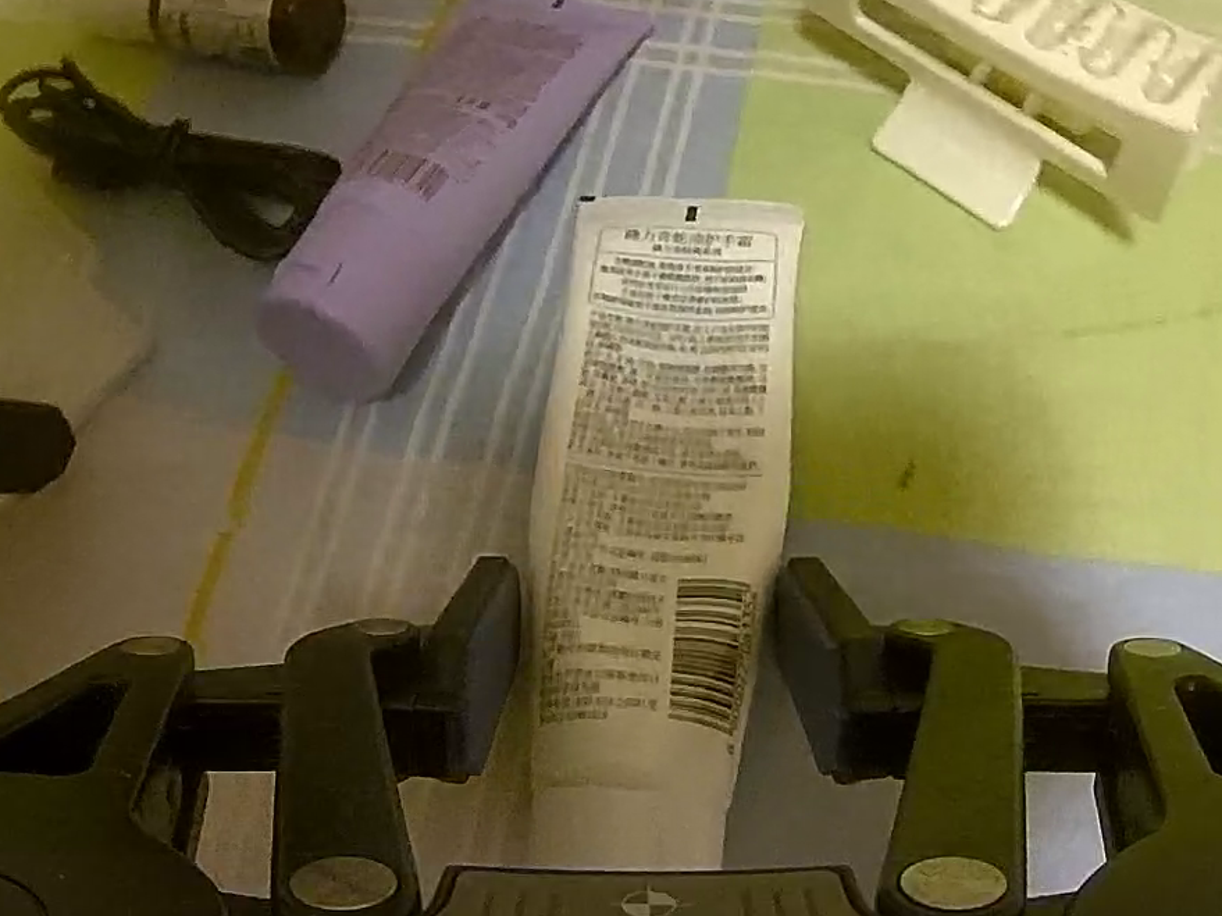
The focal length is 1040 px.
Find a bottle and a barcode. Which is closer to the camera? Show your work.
Bottle: at (250, 15), depth ~ 21.9 cm
Barcode: at (715, 612), depth ~ 14.0 cm
Compare the depths: 14.0 < 21.9
Closer to the camera: barcode
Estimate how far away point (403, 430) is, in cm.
19.0
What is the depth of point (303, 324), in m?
0.174
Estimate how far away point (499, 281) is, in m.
0.204
